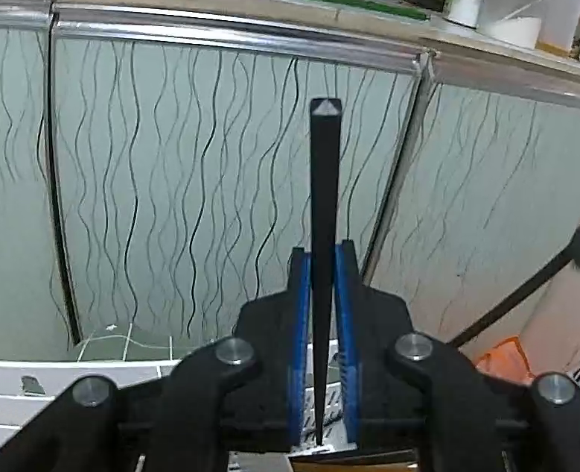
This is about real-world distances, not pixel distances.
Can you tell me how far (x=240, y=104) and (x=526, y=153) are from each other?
42.8 centimetres

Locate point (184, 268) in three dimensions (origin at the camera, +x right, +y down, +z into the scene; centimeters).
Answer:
(-15.1, 4.9, 64.4)

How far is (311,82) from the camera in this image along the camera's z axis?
51.4 cm

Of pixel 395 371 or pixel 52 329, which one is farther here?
pixel 52 329

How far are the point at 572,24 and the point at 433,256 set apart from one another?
0.446m

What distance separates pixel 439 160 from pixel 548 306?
19.37 inches

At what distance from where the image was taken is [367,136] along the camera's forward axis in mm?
566

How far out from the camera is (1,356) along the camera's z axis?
706 millimetres

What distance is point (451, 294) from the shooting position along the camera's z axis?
761mm

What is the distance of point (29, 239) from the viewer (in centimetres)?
57.4

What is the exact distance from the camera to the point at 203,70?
48.5 cm

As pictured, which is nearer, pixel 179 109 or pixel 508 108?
pixel 179 109

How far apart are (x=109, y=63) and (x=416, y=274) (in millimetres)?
538

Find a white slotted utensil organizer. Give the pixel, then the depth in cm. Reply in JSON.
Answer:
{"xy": [19, 409], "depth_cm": 17.7}

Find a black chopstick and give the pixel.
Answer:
[324,178]

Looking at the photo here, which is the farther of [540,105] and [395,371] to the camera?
[540,105]

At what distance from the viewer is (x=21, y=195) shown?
532mm

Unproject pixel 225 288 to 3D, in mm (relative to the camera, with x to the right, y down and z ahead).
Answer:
(-96, 79, 678)

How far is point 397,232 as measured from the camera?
652 millimetres
